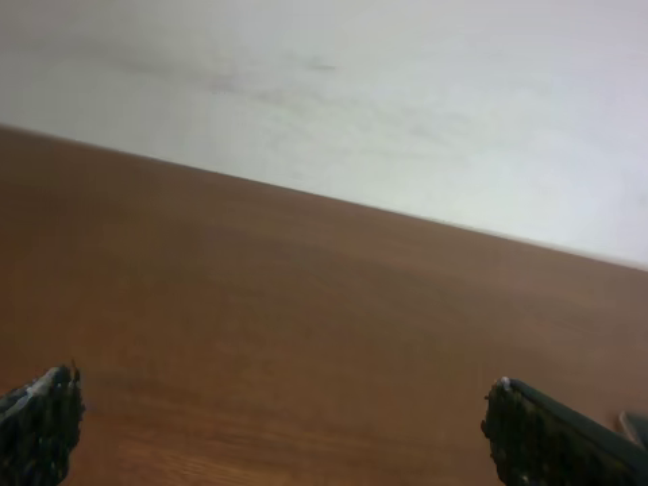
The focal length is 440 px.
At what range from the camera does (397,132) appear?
0.580m

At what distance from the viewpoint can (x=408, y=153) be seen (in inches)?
23.33

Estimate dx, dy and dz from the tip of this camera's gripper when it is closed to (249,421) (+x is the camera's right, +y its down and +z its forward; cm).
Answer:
(-4.1, 8.3, 18.9)

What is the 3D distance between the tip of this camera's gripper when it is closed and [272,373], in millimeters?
240

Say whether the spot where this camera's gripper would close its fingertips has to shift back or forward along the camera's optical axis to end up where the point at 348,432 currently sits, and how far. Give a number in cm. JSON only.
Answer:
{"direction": "forward", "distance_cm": 20.1}

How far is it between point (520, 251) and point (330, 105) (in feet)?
1.059

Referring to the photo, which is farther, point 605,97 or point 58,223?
point 605,97

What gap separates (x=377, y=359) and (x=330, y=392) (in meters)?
0.059

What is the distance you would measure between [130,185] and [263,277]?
0.768 feet

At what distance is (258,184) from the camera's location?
2.023 feet

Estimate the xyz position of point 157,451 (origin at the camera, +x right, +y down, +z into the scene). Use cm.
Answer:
(-9.8, 12.3, 25.0)

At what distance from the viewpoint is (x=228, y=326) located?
0.356 metres

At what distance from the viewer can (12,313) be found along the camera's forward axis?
312 mm

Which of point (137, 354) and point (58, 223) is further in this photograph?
point (58, 223)

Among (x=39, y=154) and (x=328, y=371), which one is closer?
(x=328, y=371)

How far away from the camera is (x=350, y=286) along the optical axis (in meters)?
0.446

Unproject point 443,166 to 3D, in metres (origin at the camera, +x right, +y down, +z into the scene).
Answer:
(0.158, -0.102, 0.600)

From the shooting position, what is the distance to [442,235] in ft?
1.971

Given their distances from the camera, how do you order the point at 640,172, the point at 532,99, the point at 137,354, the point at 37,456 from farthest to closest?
the point at 640,172
the point at 532,99
the point at 137,354
the point at 37,456

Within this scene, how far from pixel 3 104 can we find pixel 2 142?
0.226 ft

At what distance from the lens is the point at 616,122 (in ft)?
1.844

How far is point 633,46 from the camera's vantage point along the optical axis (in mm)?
522

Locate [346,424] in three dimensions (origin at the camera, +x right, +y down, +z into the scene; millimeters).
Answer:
(15, 124, 301)

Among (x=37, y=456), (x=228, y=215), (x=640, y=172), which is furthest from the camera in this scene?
(x=640, y=172)

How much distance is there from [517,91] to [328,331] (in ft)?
1.273

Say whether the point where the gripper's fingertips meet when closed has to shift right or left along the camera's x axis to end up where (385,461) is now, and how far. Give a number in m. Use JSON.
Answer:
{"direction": "right", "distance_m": 0.047}

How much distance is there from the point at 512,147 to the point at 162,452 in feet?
1.750
